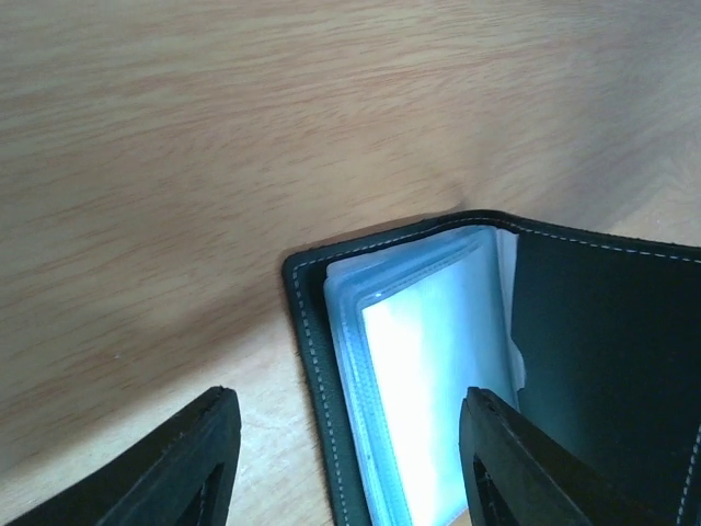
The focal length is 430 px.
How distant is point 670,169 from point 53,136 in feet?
0.946

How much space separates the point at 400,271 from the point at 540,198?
89mm

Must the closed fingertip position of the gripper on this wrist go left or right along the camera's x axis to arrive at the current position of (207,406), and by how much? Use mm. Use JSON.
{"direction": "left", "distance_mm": 28}

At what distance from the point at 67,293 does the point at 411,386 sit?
99mm

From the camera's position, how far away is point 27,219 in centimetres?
9.3

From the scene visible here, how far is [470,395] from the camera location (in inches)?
3.70

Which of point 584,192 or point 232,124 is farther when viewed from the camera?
point 584,192

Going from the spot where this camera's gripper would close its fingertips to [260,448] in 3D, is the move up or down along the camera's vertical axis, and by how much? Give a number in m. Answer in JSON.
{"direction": "down", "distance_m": 0.022}

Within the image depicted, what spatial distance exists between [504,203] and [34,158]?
6.01 inches

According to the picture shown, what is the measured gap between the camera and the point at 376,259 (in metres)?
0.132

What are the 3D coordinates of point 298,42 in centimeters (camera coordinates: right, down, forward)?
(-1.4, -6.2, 12.2)

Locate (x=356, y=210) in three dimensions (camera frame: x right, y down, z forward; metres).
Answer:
(0.003, -0.015, 0.136)

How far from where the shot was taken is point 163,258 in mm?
108

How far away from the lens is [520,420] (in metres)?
0.076

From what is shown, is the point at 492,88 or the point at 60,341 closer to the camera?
the point at 60,341

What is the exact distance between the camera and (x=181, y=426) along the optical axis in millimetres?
73

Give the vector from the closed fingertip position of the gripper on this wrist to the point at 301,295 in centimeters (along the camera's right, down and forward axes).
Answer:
(-1.4, -2.3, 3.0)

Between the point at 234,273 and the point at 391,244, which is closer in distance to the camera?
the point at 234,273

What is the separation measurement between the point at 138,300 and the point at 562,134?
0.180 meters

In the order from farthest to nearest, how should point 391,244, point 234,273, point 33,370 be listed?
1. point 391,244
2. point 234,273
3. point 33,370

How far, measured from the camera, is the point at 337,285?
0.403 ft

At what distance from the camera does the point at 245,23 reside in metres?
0.114

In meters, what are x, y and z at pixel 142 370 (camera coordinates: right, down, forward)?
(-0.051, 0.028, 0.107)

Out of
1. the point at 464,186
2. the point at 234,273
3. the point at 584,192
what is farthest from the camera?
the point at 584,192

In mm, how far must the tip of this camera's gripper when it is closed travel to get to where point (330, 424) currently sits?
43

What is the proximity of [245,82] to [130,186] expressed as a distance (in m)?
0.041

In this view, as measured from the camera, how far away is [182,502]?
7.3 cm
